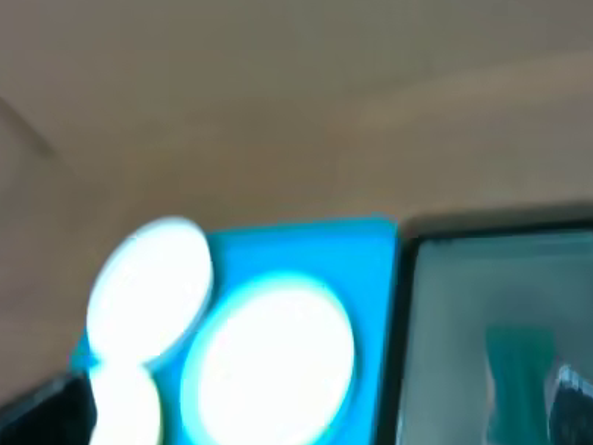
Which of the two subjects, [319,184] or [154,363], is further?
[319,184]

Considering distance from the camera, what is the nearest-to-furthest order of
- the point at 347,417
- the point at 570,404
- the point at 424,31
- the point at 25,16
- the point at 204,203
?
the point at 570,404, the point at 347,417, the point at 424,31, the point at 204,203, the point at 25,16

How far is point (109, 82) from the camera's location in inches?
32.77

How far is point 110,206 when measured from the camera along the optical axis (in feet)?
2.63

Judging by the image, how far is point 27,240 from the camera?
0.86 metres

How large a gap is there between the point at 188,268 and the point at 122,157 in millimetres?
379

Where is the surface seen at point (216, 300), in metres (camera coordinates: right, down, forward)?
(-0.091, 0.090, 0.555)

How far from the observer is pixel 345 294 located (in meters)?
0.48

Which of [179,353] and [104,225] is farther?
[104,225]

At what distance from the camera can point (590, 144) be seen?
17.95 inches

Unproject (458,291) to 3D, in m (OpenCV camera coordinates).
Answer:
(0.147, 0.063, 0.425)

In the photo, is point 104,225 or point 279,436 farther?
point 104,225

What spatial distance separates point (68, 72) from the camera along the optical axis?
838 mm

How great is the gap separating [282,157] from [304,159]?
3.9cm

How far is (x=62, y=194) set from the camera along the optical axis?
908mm

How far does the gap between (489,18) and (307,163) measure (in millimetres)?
283

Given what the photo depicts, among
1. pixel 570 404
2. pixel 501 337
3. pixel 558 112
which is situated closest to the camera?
pixel 570 404

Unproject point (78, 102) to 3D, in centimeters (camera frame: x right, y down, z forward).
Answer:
(-40.3, -22.3, 89.8)

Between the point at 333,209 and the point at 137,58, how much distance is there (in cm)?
43.5

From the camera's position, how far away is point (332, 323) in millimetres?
458

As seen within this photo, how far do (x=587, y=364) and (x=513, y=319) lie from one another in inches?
2.50

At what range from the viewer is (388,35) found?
23.93 inches

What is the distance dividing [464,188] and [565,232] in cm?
11.5
